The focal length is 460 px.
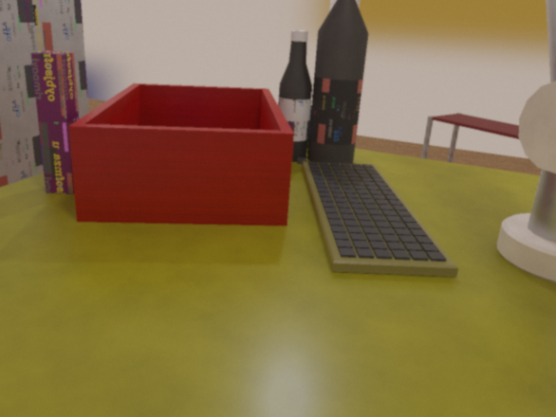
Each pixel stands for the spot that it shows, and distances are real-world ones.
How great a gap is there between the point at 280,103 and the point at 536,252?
483 millimetres

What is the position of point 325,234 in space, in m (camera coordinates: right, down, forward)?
(0.055, 0.029, 0.543)

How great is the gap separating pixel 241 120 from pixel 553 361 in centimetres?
65.8

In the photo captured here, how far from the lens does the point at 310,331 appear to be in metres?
0.398

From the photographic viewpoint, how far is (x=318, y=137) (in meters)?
0.837

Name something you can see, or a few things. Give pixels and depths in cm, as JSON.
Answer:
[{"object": "box", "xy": [56, 116], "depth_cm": 59.8}, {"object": "bottle", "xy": [338, 81], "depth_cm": 78.7}, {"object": "keyboard", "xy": [370, 224], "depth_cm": 57.1}]

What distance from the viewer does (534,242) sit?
20.08 inches

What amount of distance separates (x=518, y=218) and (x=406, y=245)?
0.157 m

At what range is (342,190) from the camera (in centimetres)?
68.4

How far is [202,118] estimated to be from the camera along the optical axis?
0.890 meters

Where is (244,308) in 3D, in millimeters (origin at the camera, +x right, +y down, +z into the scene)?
(-31, 89, 421)

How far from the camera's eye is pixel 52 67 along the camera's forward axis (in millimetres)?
574

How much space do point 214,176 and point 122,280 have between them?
6.65 inches

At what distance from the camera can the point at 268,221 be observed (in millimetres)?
585

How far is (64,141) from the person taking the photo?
2.008ft
